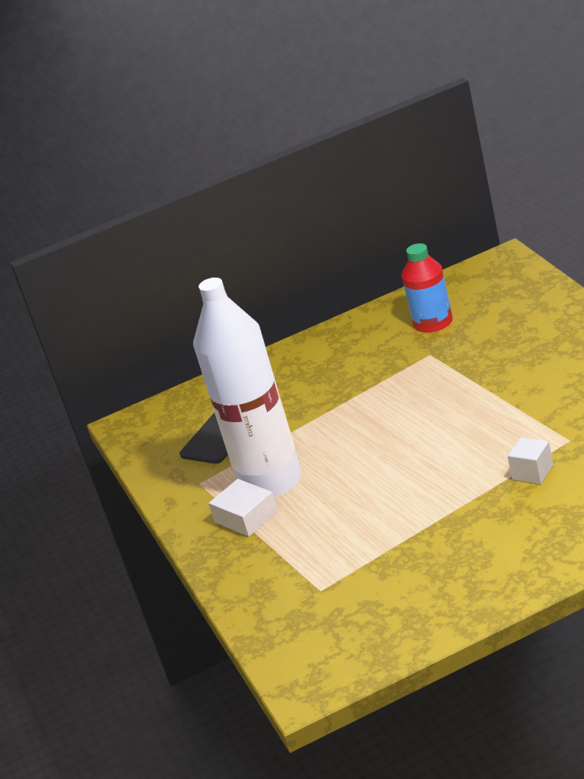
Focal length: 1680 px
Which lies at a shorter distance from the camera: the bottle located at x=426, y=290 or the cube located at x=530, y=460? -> The cube is nearer.
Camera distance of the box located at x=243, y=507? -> Depth: 217 centimeters.
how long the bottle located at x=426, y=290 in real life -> Approximately 13 centimeters.
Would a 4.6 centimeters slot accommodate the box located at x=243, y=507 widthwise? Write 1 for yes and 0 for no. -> 0
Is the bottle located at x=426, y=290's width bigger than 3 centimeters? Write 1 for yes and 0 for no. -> 1
